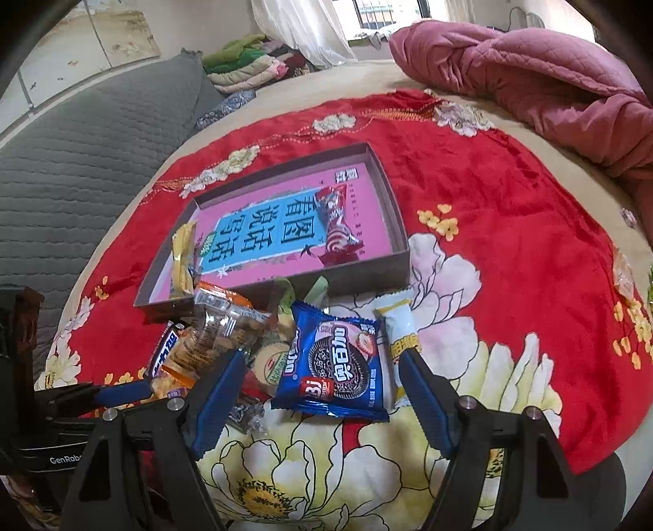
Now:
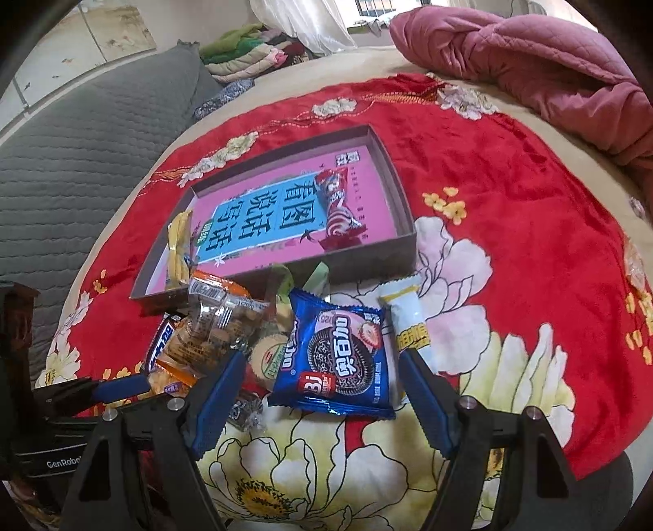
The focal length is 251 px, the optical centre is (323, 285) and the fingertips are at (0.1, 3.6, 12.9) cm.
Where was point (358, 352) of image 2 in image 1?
[355, 360]
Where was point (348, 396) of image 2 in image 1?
[346, 399]
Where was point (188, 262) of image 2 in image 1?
[192, 273]
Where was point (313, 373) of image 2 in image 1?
[313, 378]
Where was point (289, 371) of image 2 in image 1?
[291, 376]
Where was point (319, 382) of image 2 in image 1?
[319, 387]
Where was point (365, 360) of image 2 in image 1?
[361, 367]
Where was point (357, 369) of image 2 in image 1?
[353, 375]
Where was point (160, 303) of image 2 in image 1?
[164, 311]
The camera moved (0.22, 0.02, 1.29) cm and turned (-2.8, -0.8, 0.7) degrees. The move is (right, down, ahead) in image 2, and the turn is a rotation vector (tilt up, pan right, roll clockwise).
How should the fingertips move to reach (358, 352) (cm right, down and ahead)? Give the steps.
Match in image 1: (355, 360)
Lens distortion: small
Corrected for the turn = (355, 360) rotated by (2.8, 0.8, -0.7) degrees = (359, 347)
Shift in y = 347 − 352 = -5 px, too small to triangulate
Depth by eye ≈ 13.8 cm
Right of the camera = (x − centre x) × depth / focal length = (358 − 323) × 13.8 / 251 = 1.9 cm
Down from the camera = (y − centre y) × depth / focal length = (352 − 285) × 13.8 / 251 = 3.7 cm
From the fingertips = (right, down, depth) − fingertips = (1.9, 3.7, 13.8) − (0.1, 3.6, 12.9) = (1.8, 0.1, 0.9) cm
Would closing now pinch that exact spot? maybe
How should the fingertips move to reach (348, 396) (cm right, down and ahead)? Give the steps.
Match in image 1: (346, 399)
Lens distortion: too large to triangulate
Depth by eye ≈ 12.5 cm
Right of the camera ≈ 1.3 cm
Down from the camera ≈ 5.9 cm
From the fingertips = (right, down, depth) − fingertips = (1.3, 5.9, 12.5) − (0.1, 3.6, 12.9) = (1.2, 2.3, -0.4) cm
Would closing now pinch that exact spot? no
